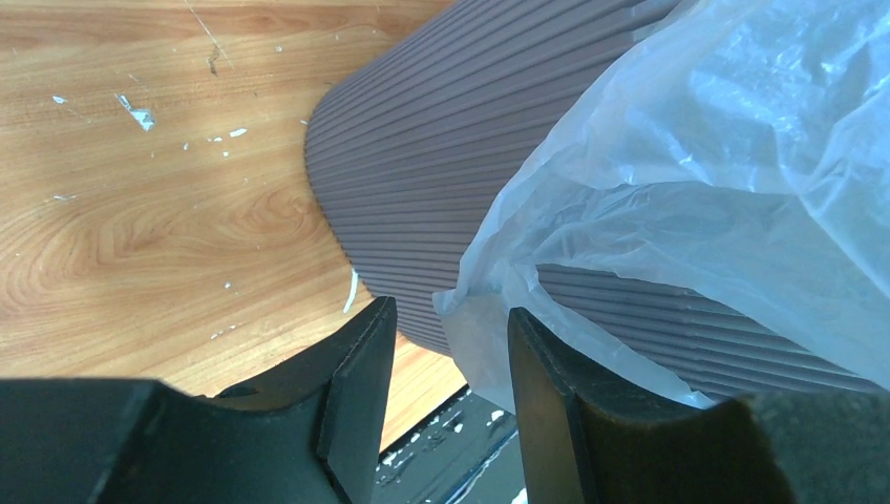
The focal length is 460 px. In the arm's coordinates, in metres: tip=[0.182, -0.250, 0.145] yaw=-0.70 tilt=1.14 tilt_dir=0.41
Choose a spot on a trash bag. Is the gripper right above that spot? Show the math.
Trash bag: pixel (702, 183)
Spot straight below the gripper: (280, 301)
Offset right in the picture: about 0.004 m
Offset up in the picture: about 0.031 m
Picture right, in the arm's axes = (cos(yaw), sin(yaw)) = (cos(-0.70), sin(-0.70)) = (0.765, -0.644)
Picture up, in the arm's axes = (-sin(yaw), cos(yaw)) = (0.644, 0.765)
Move = offset right * picture right + offset up * picture up = 0.004 * (0.765, -0.644) + 0.031 * (0.644, 0.765) = (0.023, 0.021) m
New position = tip + move = (0.182, -0.250) + (0.023, 0.021) = (0.205, -0.229) m
Length of the move = sqrt(0.023^2 + 0.021^2) = 0.031 m
Lined up (within 0.02 m)? 0.031 >= 0.02, so no
